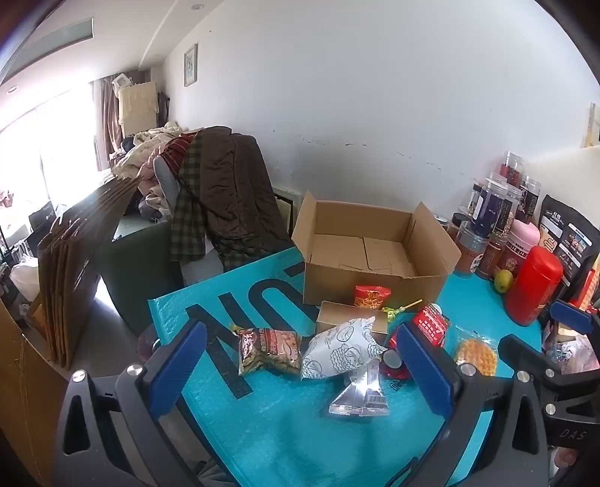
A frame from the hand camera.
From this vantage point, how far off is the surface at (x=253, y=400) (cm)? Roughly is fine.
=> I'd estimate 23 centimetres.
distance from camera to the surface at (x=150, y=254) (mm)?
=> I'd estimate 848 millimetres.
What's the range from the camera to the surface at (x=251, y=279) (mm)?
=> Maybe 412 millimetres.
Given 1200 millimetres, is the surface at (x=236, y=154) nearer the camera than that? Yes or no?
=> Yes.
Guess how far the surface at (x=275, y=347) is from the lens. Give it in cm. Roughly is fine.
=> I'd say 25 centimetres.
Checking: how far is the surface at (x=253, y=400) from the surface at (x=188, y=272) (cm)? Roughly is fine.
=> My estimate is 66 centimetres.
